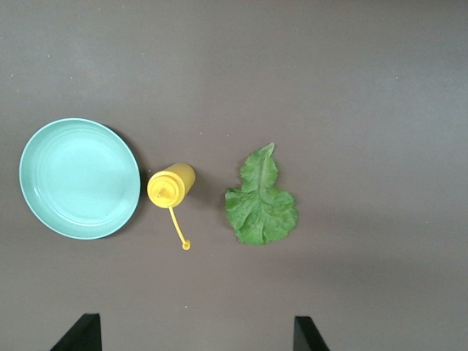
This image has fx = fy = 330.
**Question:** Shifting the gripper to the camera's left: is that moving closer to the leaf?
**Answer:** No.

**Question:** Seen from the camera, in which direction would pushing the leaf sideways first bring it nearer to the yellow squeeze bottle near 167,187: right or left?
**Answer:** Left.

